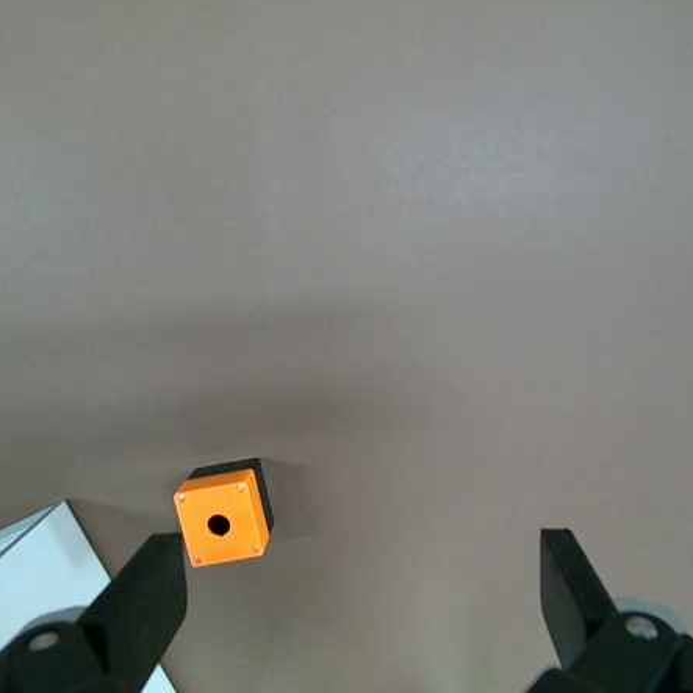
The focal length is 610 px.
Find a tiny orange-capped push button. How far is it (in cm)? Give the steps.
Pixel: (222, 504)
Edge pixels: (214, 466), (235, 560)
Apparent size = √((235 - 214)² + (560 - 466)²) = 96 px
Physical size ≈ 9.7 cm
Depth = focal length × physical size / apparent size = 610 × 9.7 / 96 = 61.6 cm
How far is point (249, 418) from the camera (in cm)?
62.9
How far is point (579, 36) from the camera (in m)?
0.572
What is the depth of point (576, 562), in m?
0.128
